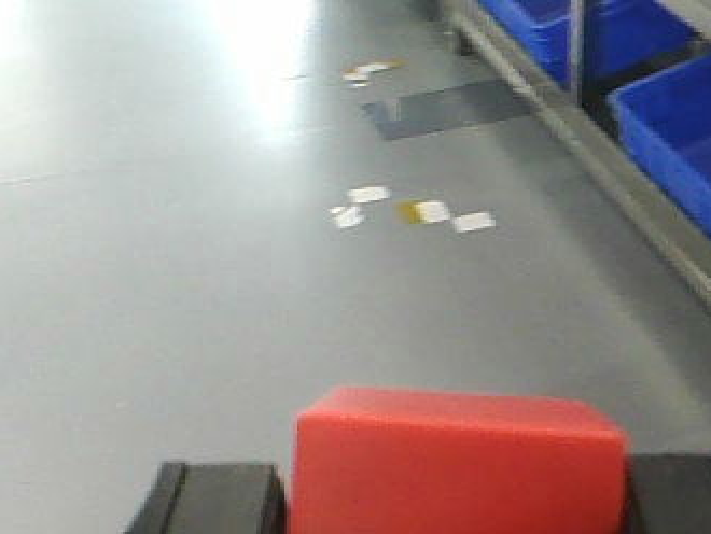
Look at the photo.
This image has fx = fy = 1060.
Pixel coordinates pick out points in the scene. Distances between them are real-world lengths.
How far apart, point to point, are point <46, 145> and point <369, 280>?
82.4 cm
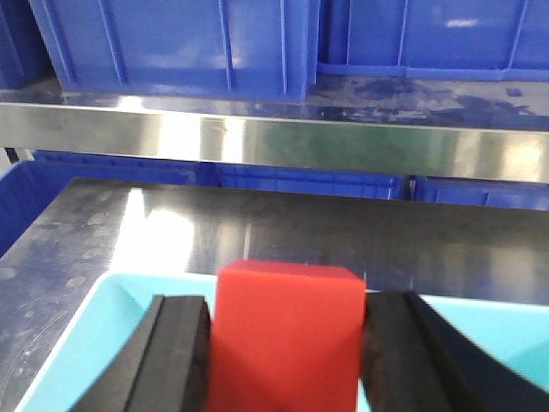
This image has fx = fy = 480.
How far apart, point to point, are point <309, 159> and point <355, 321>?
42.2 cm
